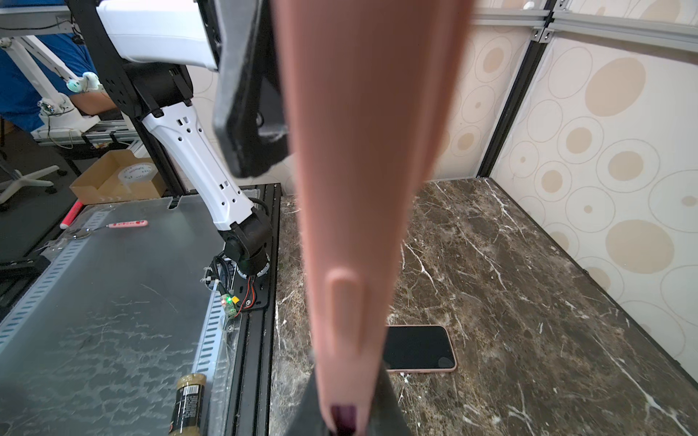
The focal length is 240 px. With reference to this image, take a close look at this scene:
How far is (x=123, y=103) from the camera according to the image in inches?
12.49

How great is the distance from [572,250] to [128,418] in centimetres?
96.3

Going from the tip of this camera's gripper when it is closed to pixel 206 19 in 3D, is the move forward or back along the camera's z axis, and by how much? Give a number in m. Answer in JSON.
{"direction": "forward", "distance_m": 0.118}

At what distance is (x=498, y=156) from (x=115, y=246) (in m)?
1.140

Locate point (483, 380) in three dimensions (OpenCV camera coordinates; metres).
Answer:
(0.226, 0.259, 0.410)

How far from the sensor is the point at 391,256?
49 mm

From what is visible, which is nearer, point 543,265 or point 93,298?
point 93,298

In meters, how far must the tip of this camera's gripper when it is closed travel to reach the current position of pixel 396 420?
0.037

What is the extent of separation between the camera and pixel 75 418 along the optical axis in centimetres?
35.8

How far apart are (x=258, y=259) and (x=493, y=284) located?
51.4 centimetres

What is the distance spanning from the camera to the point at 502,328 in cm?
47.4

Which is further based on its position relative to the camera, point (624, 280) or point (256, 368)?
point (624, 280)

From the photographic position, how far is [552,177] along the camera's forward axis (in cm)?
66.7

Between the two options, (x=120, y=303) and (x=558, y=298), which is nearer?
(x=120, y=303)

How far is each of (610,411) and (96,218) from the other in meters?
1.153

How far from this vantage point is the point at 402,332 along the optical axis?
1.508ft

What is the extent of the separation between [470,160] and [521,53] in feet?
1.015

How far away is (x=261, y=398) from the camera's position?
0.271 ft

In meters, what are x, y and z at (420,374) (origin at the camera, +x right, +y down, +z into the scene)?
(0.122, 0.251, 0.414)

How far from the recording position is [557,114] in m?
0.643

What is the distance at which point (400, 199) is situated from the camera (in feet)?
0.145

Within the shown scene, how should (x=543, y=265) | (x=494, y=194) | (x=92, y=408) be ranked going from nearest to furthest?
1. (x=92, y=408)
2. (x=543, y=265)
3. (x=494, y=194)

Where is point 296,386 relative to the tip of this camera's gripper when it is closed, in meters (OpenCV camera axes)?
(-0.085, 0.210, 0.303)

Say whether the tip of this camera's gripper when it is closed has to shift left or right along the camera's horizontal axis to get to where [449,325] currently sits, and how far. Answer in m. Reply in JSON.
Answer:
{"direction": "right", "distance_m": 0.197}

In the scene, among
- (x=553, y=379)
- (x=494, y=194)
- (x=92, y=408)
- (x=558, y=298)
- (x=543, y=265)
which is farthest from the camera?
(x=494, y=194)

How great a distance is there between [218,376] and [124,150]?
2.607 feet

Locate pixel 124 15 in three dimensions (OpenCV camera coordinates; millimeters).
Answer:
(-226, -188, 245)
